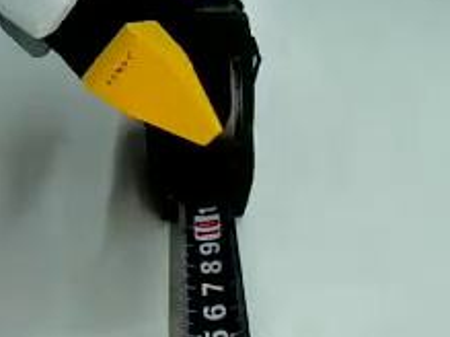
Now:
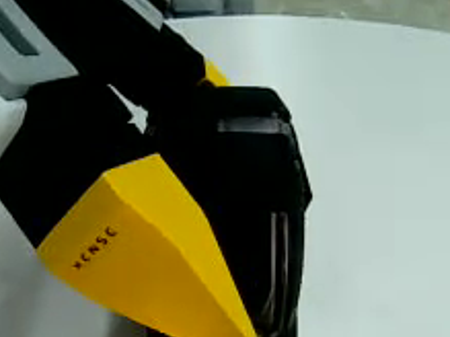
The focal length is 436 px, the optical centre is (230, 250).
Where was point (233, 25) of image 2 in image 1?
out of view
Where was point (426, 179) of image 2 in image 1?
[372, 80]
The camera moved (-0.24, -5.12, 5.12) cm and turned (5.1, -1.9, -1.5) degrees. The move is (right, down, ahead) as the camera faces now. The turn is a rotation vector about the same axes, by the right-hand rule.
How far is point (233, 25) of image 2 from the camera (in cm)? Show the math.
Match in image 1: out of view, so can't triangulate
Estimated depth ≈ 44.4 cm
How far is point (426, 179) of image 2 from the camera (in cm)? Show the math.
Match in image 1: (372, 80)
Lens distortion: too large to triangulate
Estimated depth ≈ 23.8 cm
